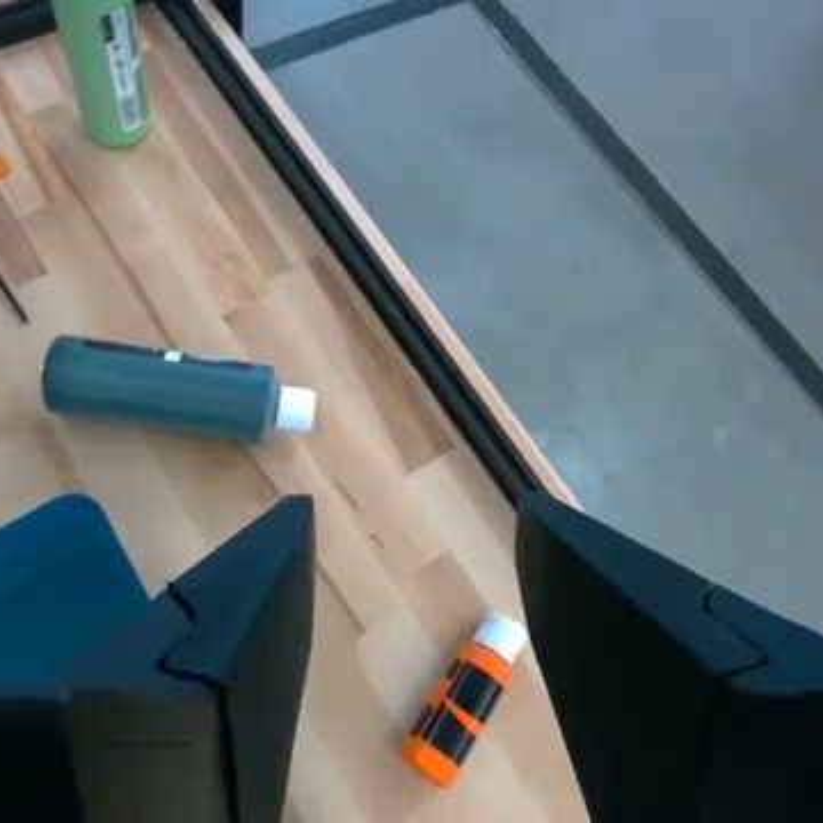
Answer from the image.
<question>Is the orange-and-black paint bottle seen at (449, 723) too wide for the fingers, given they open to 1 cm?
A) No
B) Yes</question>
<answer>B</answer>
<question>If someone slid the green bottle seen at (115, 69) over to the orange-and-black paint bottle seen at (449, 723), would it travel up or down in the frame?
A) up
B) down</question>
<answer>B</answer>
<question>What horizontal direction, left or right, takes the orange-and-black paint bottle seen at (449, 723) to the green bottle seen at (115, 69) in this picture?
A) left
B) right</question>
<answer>A</answer>
